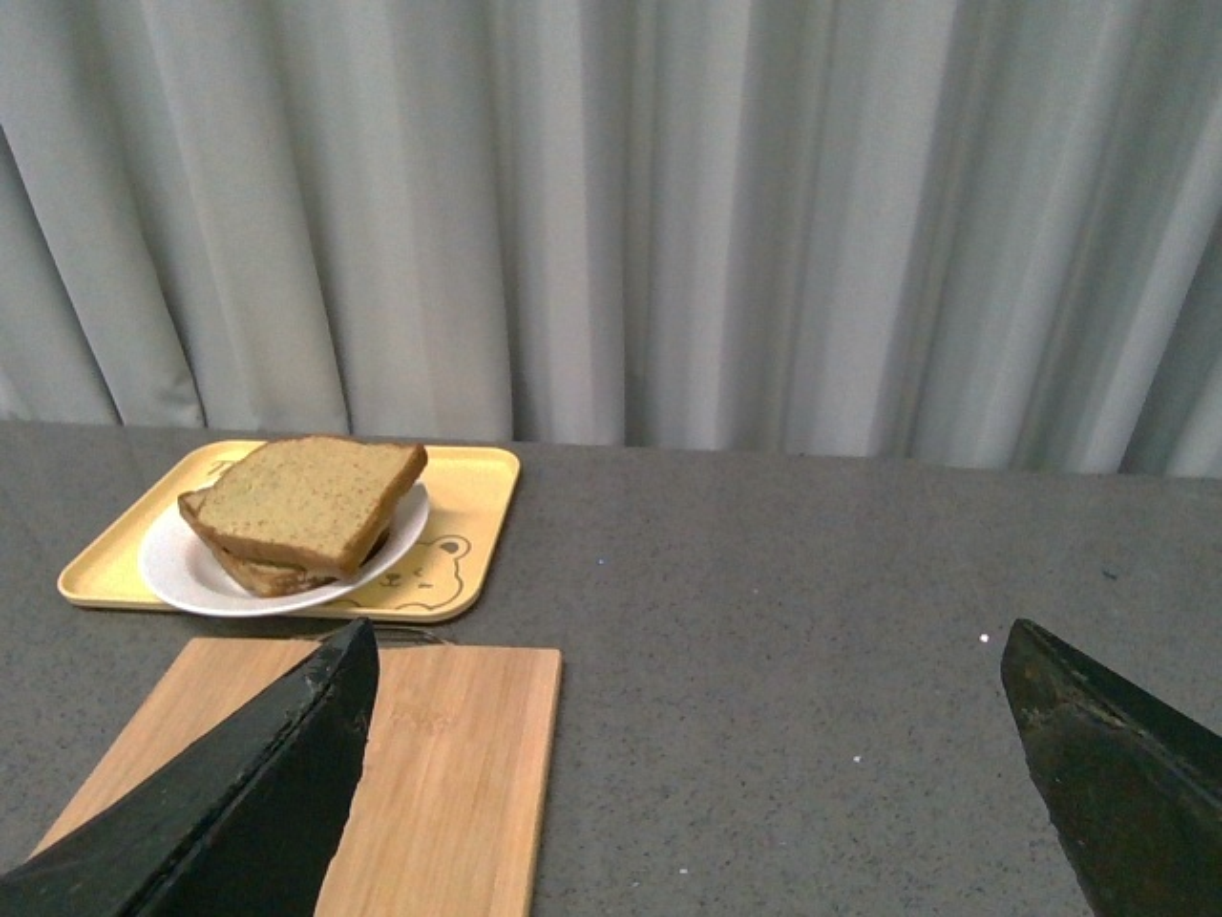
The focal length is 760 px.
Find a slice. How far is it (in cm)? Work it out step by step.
Pixel: (308, 501)
Edge pixels: (196, 491), (391, 513)
Size in pixels = sqrt((391 - 196)^2 + (513 - 491)^2) = 196 px
Real size: about 14.1 cm
Distance from the camera = focal length * real size / size in pixels = 760 * 14.1 / 196 = 54.7 cm
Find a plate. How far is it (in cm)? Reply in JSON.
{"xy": [180, 568], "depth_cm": 52.1}
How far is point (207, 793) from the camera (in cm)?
6.8
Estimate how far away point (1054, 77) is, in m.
0.567
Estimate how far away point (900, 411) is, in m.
0.721
